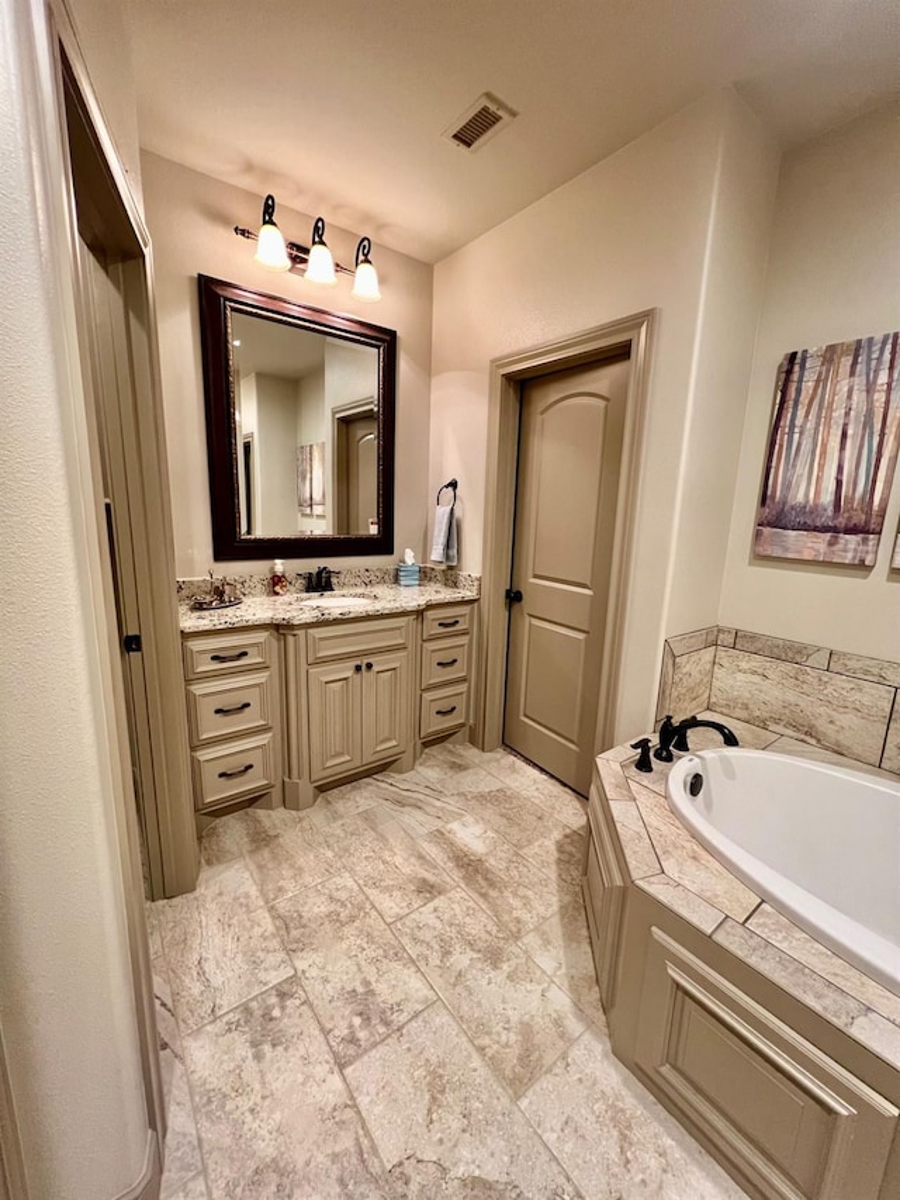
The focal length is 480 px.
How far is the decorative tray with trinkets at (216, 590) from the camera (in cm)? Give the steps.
Edges: (190, 598), (241, 598)
Actual size ≈ 23.5 cm
Size in pixels = 241 - 190 = 51 px
Distance = focal length · actual size / size in pixels = 480 · 23.5 / 51 = 221.2 cm
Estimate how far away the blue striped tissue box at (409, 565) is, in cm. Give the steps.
Edges: (409, 548), (407, 587)
Actual size ≈ 22.4 cm
Size in pixels = √((409 - 407)² + (587 - 548)²) = 39 px
Distance = focal length · actual size / size in pixels = 480 · 22.4 / 39 = 275.7 cm
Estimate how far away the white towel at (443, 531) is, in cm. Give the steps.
Edges: (445, 505), (442, 564)
Actual size ≈ 33.5 cm
Size in pixels = √((445 - 442)² + (564 - 505)²) = 59 px
Distance = focal length · actual size / size in pixels = 480 · 33.5 / 59 = 272.5 cm
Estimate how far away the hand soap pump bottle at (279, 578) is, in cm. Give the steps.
Edges: (277, 560), (279, 595)
Actual size ≈ 17.8 cm
Size in pixels = √((279 - 277)² + (595 - 560)²) = 35 px
Distance = focal length · actual size / size in pixels = 480 · 17.8 / 35 = 244.1 cm
